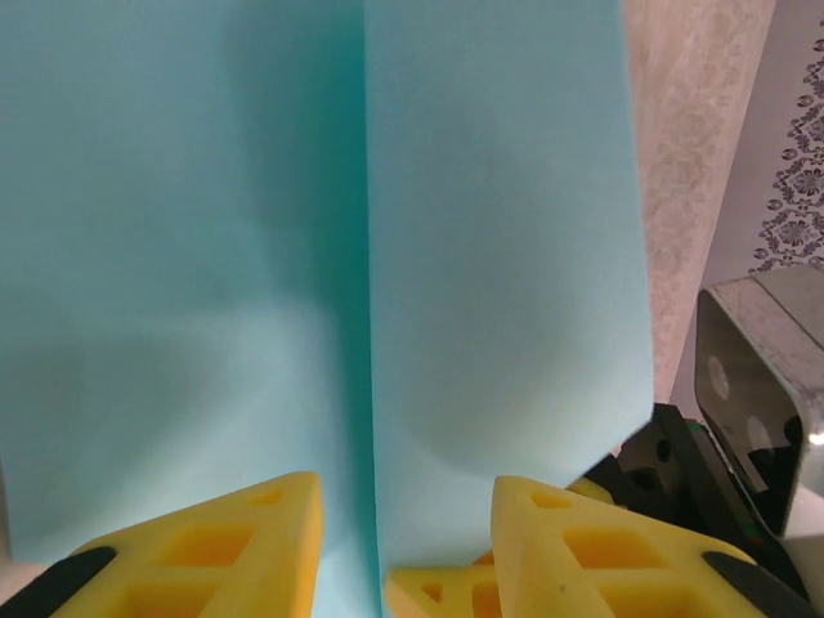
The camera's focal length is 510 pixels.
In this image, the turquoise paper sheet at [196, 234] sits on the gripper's left.
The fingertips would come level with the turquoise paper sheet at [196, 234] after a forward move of 22 mm.
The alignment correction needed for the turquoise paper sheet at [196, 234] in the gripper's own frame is 40 mm to the left and 44 mm up.
